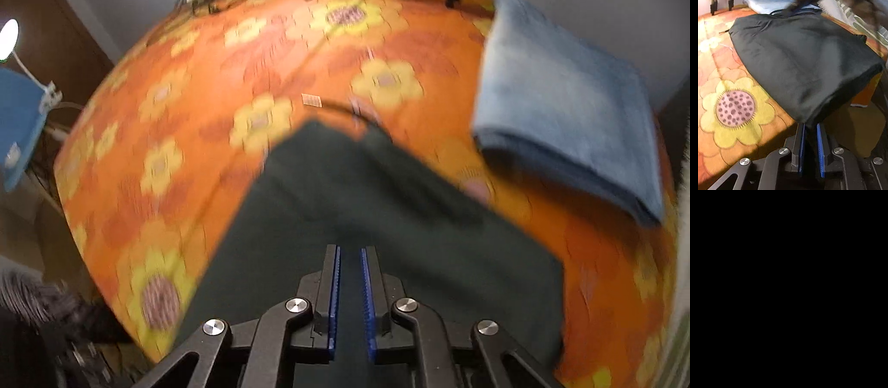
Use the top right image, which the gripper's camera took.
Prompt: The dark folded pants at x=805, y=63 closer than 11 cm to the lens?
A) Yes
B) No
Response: B) No

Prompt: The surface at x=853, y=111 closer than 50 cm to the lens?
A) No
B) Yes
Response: A) No

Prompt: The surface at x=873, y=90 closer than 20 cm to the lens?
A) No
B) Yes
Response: A) No

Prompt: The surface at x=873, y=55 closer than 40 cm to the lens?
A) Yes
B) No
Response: A) Yes

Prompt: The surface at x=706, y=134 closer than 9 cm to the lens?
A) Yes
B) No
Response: B) No

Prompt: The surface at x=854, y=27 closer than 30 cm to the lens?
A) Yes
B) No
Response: B) No

